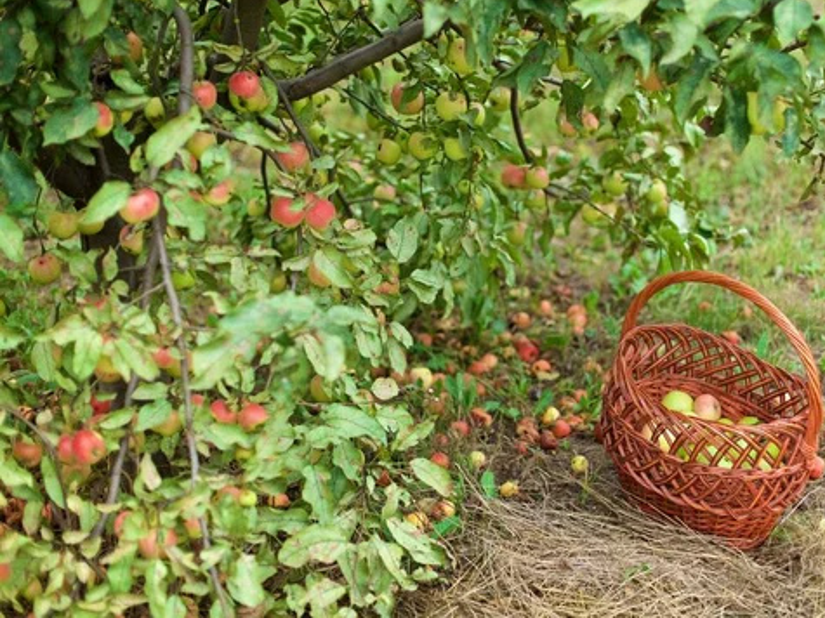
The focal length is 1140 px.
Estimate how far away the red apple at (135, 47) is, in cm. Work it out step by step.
Endpoints: (132, 31), (137, 62)
Physical span ≈ 5.7 cm
Apparent span = √((137 − 132)² + (62 − 31)²) = 31 px
Distance = focal length × physical span ÷ apparent span = 1140 × 5.7 ÷ 31 = 209.6 cm
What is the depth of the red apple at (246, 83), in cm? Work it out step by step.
Endpoints: (228, 84), (261, 84)
Physical span ≈ 6.0 cm
Apparent span = 261 − 228 = 33 px
Distance = focal length × physical span ÷ apparent span = 1140 × 6.0 ÷ 33 = 207.3 cm
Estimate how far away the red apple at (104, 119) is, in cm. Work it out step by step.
Endpoints: (103, 102), (100, 137)
Physical span ≈ 5.7 cm
Apparent span = √((103 − 100)² + (137 − 102)²) = 35 px
Distance = focal length × physical span ÷ apparent span = 1140 × 5.7 ÷ 35 = 185.7 cm
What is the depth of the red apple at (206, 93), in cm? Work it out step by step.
Endpoints: (205, 80), (205, 110)
Physical span ≈ 5.4 cm
Apparent span = 110 − 80 = 30 px
Distance = focal length × physical span ÷ apparent span = 1140 × 5.4 ÷ 30 = 205.2 cm
